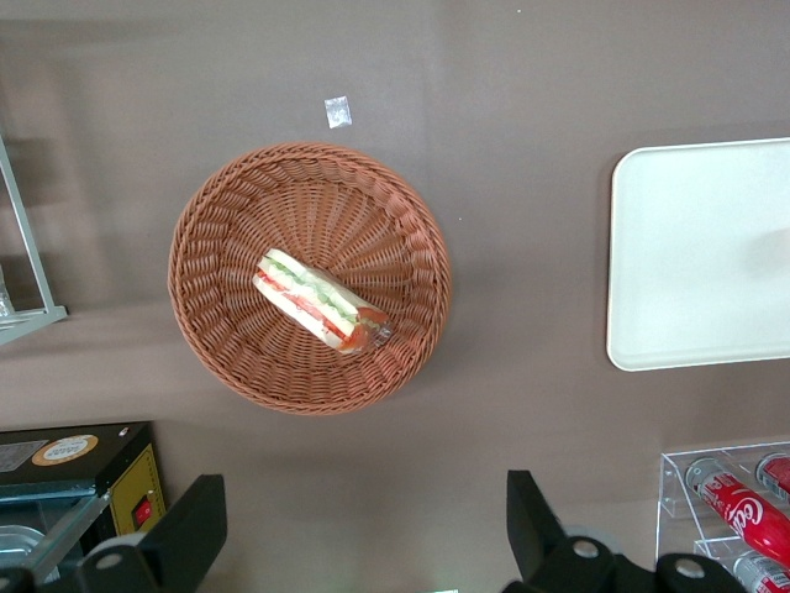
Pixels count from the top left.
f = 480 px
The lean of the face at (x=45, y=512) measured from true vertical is 84 deg.
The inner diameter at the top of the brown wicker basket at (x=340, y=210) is 27.4 cm.
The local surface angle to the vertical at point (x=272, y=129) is 90 deg.
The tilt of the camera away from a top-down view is 13 deg.
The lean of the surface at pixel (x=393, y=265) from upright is 89 deg.
